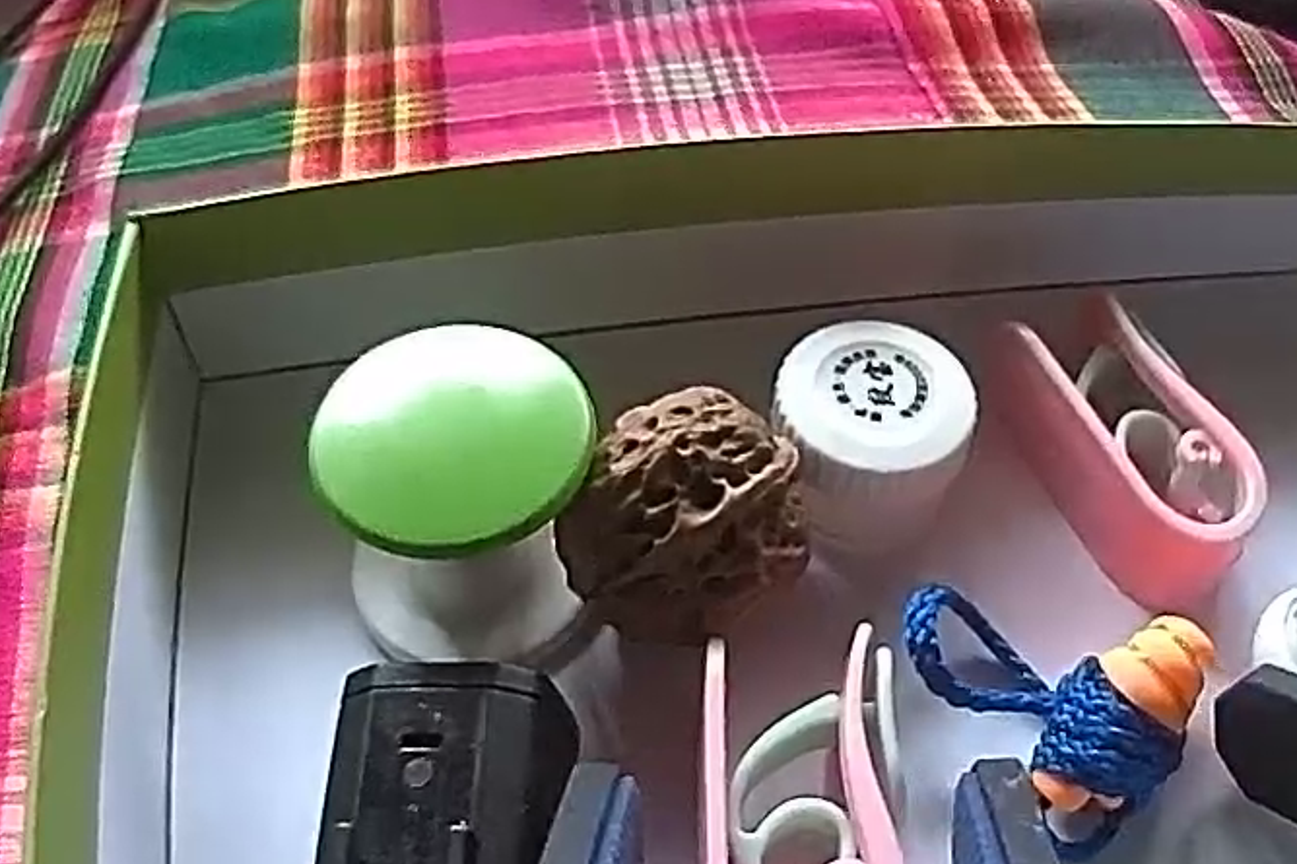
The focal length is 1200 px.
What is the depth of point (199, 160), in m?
0.205
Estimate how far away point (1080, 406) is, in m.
0.159
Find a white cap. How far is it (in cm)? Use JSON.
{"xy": [874, 404], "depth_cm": 15.5}
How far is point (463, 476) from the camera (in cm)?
12.8
